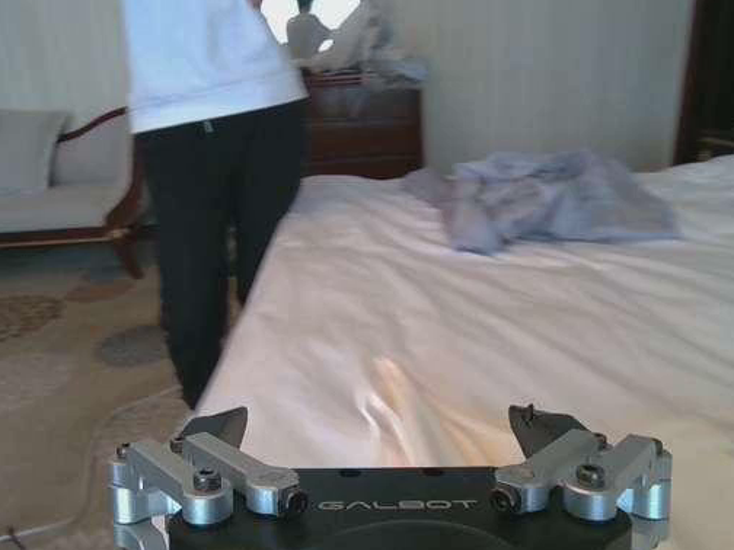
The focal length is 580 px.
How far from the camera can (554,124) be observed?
11.152 feet

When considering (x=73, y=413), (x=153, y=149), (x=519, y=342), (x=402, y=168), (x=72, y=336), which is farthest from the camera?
(x=402, y=168)

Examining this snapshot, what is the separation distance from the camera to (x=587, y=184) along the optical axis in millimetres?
1040

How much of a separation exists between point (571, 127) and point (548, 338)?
3116 mm

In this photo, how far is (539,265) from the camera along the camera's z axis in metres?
0.867

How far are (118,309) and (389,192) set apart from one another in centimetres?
157.8

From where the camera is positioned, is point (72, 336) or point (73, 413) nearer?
point (73, 413)

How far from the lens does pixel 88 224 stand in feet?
8.897

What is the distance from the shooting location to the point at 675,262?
2.734 ft

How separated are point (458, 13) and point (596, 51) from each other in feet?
2.682

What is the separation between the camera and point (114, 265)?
302.3 cm

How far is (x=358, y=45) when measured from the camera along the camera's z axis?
276.5cm

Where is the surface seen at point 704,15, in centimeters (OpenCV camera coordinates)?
(180.0, -139.0, 312.8)

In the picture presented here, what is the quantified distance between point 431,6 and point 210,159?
2466 millimetres

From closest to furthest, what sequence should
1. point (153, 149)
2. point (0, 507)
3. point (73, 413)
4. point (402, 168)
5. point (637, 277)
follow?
point (637, 277), point (153, 149), point (0, 507), point (73, 413), point (402, 168)

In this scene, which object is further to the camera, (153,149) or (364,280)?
(153,149)

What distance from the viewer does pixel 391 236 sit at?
105.3cm

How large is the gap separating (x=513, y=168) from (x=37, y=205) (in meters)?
2.448

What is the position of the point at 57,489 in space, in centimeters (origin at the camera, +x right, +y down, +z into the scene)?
(-75.2, 52.3, 135.1)

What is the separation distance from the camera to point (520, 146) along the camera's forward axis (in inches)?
135.42

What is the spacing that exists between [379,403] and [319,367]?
84mm

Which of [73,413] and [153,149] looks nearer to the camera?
[153,149]

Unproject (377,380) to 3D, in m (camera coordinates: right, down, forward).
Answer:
(0.010, 0.103, 0.558)
